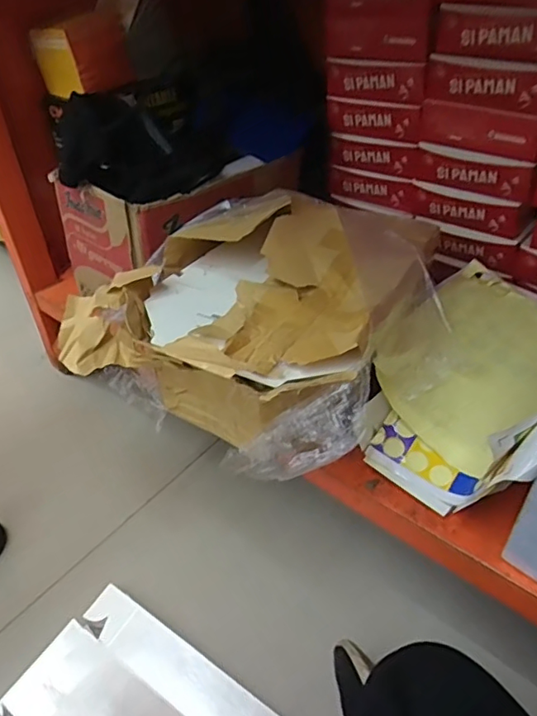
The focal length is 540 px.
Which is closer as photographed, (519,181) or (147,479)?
(519,181)

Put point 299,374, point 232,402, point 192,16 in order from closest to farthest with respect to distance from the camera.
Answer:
1. point 299,374
2. point 232,402
3. point 192,16

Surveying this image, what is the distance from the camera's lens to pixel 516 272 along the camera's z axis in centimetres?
85.1

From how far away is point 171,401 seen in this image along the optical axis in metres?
0.716

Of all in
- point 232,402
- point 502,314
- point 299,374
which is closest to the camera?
point 299,374

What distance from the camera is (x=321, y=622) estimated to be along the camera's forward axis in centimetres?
70.8

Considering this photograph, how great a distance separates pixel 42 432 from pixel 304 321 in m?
0.574

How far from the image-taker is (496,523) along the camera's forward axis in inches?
22.74

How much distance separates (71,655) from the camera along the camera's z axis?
68.0 centimetres

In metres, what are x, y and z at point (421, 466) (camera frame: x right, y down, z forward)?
(0.177, 0.124, 0.635)

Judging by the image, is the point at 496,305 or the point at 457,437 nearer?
the point at 457,437

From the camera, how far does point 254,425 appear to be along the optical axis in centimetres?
64.2

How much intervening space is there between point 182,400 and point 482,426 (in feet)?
1.214

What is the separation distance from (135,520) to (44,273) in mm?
475

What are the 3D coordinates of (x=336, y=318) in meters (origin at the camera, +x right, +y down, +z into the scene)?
(0.080, -0.047, 0.635)

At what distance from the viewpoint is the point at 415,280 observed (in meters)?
0.660

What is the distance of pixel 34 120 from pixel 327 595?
0.933 m

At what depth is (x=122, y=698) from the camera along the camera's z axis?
62.2 cm

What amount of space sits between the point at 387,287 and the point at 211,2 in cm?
65.0

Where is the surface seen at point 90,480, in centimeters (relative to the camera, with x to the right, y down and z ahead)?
(-29.1, 19.9, 89.2)

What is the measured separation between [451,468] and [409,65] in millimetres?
570

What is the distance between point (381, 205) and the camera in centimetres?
95.4

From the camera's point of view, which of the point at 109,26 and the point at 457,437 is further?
the point at 109,26
